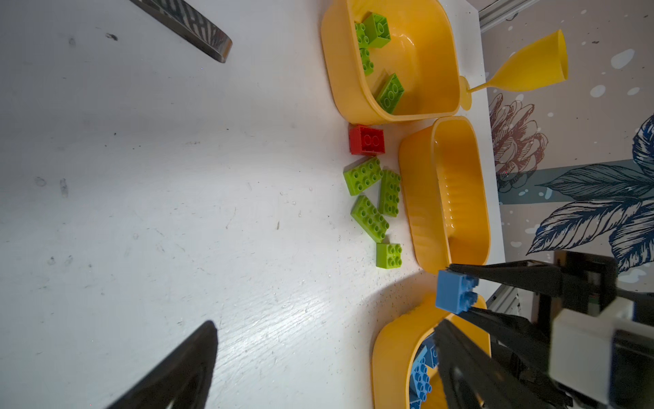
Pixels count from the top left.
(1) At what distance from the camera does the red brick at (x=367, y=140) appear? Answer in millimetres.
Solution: 310 millimetres.
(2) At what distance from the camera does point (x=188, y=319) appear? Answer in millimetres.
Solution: 193 millimetres.
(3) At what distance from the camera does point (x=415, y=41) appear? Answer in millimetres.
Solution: 403 millimetres.
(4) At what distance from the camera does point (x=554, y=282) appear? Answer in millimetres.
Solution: 174 millimetres.
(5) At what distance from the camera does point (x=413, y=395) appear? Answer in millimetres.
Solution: 336 millimetres.
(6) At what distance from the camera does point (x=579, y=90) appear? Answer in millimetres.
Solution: 543 millimetres.
